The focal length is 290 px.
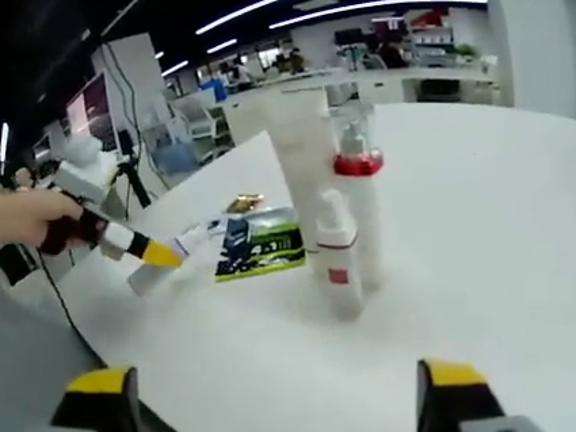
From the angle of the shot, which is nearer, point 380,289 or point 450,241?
point 380,289

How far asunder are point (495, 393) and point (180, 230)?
0.500m

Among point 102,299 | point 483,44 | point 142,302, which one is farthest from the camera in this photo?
point 483,44

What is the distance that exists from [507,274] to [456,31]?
546.1 centimetres

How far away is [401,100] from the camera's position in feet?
6.782

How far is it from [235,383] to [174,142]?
3833 millimetres

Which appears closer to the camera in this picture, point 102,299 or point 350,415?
point 350,415

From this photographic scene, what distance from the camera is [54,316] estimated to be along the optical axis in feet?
1.127

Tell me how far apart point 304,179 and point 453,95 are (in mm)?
3119

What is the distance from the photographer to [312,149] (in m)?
0.232

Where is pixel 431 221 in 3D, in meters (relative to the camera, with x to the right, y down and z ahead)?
(0.184, 0.004, 0.331)

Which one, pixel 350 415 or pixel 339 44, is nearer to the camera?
pixel 350 415

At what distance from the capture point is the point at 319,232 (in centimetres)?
20.8

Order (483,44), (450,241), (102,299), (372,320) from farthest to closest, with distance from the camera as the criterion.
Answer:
(483,44) → (102,299) → (450,241) → (372,320)

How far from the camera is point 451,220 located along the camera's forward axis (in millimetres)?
321

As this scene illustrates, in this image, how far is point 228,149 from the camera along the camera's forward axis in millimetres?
3615

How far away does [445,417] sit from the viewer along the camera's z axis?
59mm

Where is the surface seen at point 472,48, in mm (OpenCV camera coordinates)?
(3081, -2890, 3384)

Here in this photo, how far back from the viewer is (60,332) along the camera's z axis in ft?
1.002

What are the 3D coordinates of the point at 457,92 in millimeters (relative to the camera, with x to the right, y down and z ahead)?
(1808, -1357, 2444)

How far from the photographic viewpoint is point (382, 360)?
7.62 inches

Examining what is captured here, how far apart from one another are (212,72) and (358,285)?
5701mm

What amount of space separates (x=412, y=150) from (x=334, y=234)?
43.9 cm
